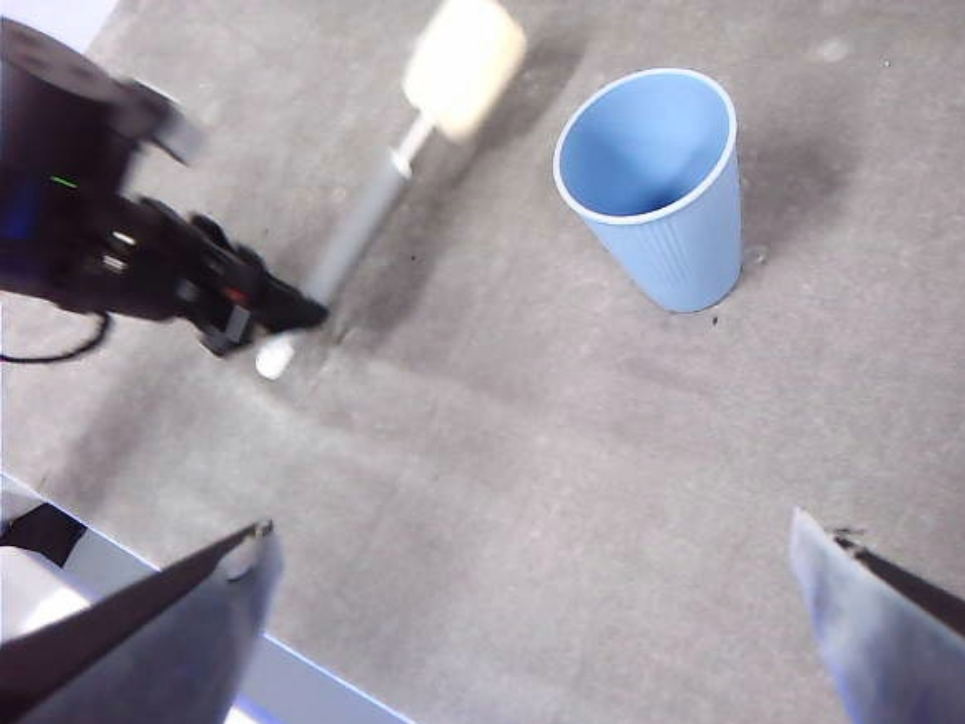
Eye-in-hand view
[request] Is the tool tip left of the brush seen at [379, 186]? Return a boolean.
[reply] false
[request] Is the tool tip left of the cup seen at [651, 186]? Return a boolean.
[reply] true
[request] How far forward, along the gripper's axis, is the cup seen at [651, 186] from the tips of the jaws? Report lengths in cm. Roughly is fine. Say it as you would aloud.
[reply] thirty centimetres
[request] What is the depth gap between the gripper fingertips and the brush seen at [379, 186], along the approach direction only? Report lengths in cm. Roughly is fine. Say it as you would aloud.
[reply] forty-one centimetres
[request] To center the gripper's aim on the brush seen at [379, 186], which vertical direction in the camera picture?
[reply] up
